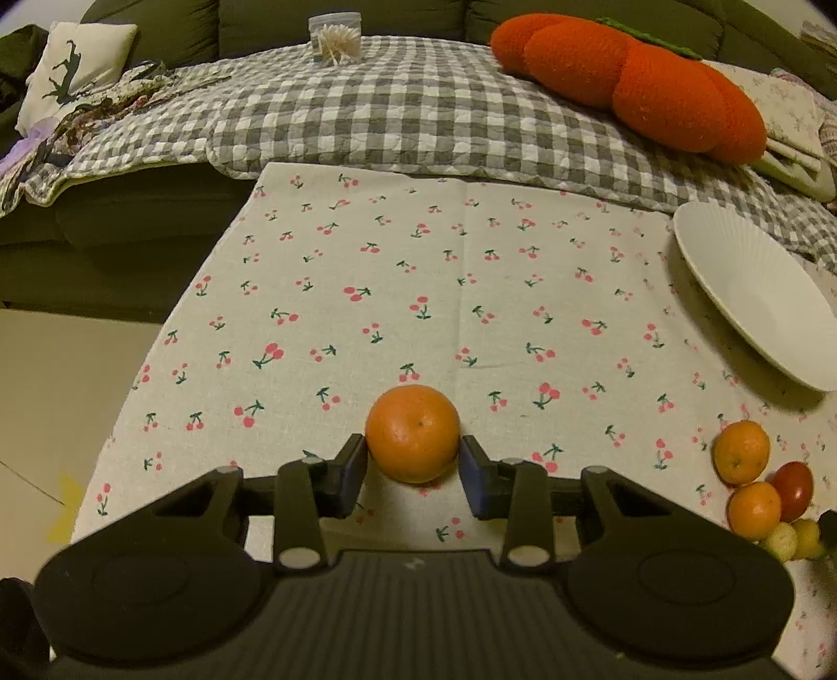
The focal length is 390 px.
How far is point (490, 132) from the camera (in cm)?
30.2
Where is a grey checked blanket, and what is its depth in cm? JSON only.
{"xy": [422, 107], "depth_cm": 30.3}
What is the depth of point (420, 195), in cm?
30.4
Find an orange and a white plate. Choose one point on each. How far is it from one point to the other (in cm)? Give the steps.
Orange: pixel (411, 423), depth ~ 14.4 cm
White plate: pixel (710, 246), depth ~ 25.8 cm
Difference across the image ~ 28.6 cm
Depth difference = 25.8 - 14.4 = 11.4 cm
Distance = sqrt(difference across the image**2 + depth difference**2) = sqrt(28.6**2 + 11.4**2) = 30.8 cm
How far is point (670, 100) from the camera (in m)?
0.244
